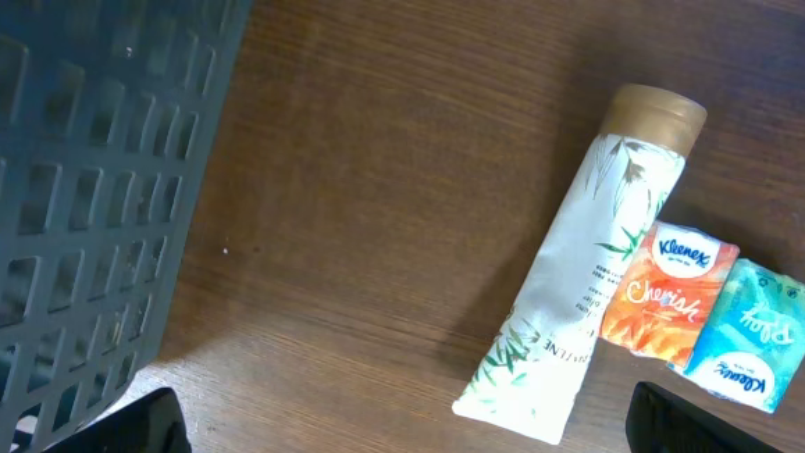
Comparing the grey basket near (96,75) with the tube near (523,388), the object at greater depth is the tube.
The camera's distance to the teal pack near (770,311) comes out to 9.7 in.
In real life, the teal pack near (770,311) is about 3.0 in long.
